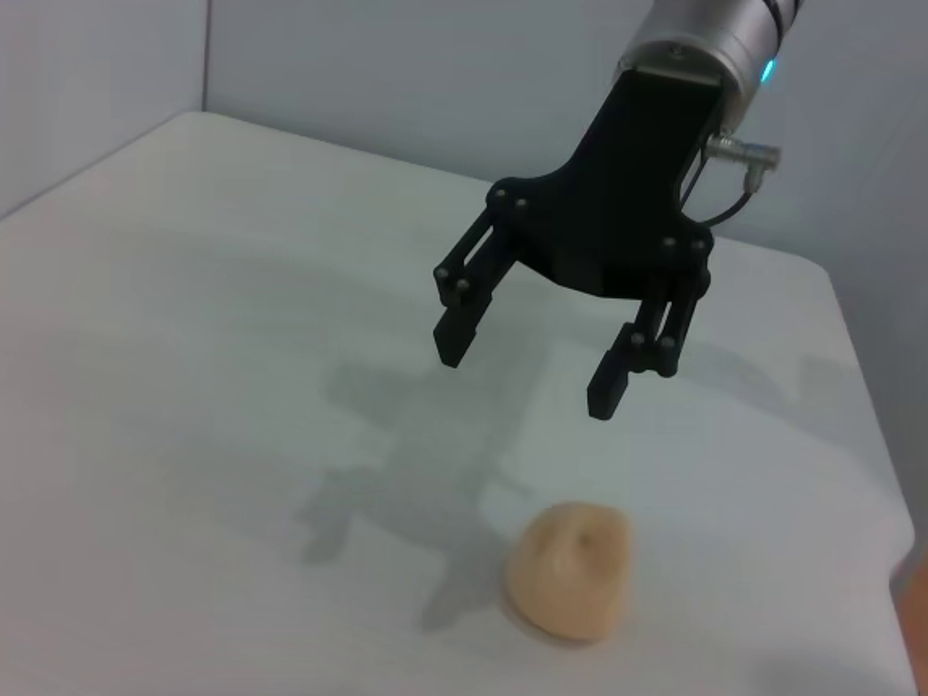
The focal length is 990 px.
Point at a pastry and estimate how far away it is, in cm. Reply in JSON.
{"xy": [571, 570], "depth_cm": 41.7}
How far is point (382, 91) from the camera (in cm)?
89.6
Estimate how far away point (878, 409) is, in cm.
91.8
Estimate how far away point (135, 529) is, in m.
0.441
